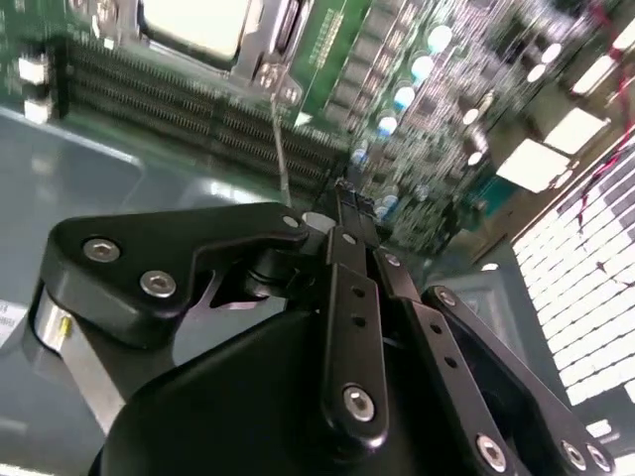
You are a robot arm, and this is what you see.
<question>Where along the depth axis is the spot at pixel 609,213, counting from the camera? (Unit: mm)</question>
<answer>137 millimetres</answer>
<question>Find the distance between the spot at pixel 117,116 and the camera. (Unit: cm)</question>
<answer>19.4 centimetres</answer>
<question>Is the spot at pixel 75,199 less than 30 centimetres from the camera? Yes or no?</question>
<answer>yes</answer>
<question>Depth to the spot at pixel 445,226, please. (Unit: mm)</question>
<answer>210 millimetres</answer>
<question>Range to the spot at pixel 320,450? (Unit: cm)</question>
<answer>6.0 centimetres</answer>
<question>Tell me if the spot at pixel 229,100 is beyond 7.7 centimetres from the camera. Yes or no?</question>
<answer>yes</answer>
